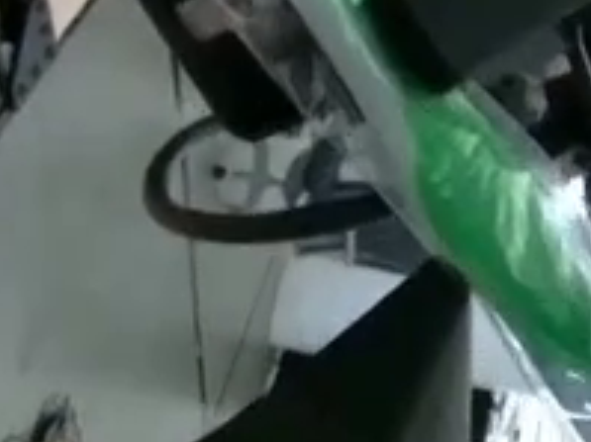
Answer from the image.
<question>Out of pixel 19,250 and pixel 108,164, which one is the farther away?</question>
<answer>Pixel 108,164.</answer>
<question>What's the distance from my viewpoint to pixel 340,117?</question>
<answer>Approx. 0.09m.</answer>
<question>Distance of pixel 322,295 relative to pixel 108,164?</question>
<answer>Approx. 3.35m.</answer>
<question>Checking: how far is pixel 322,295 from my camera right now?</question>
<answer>Approx. 6.61m.</answer>
